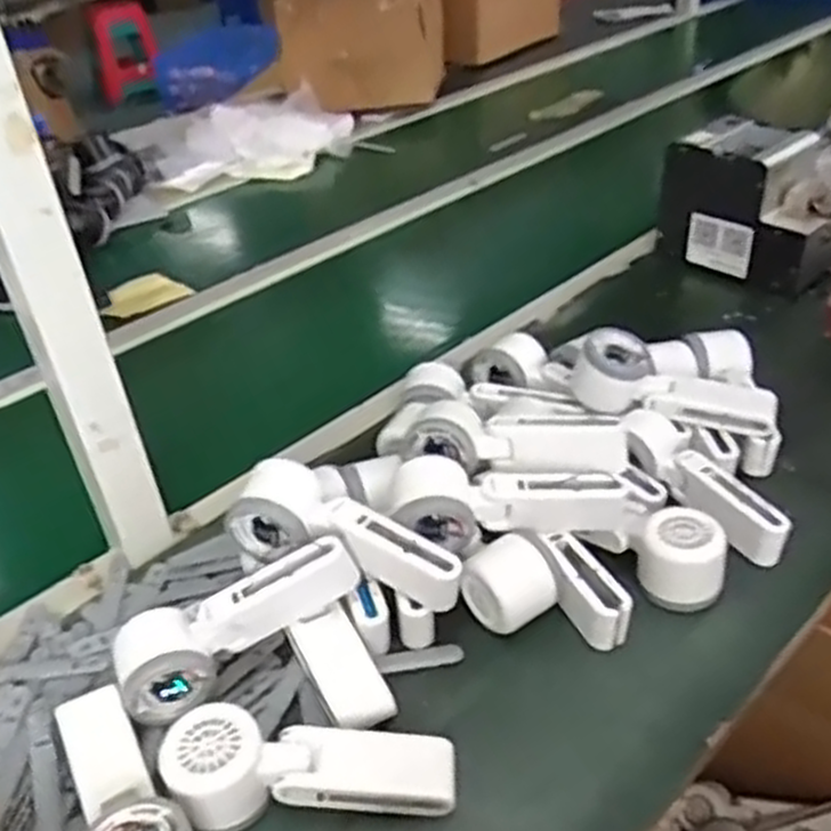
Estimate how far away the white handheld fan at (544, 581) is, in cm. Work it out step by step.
Edge pixels: (462, 574), (632, 600)
Physical size: about 11.9 cm
Apparent size = sqrt((632 - 462)^2 + (600 - 574)^2) = 172 px
Focal length: about 880 px
Distance = focal length * physical size / apparent size = 880 * 11.9 / 172 = 60.9 cm
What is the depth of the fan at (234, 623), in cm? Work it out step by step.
Edge pixels: (120, 695), (344, 545)
Physical size: about 17.9 cm
Apparent size = sqrt((344 - 120)^2 + (695 - 545)^2) = 270 px
Distance = focal length * physical size / apparent size = 880 * 17.9 / 270 = 58.3 cm
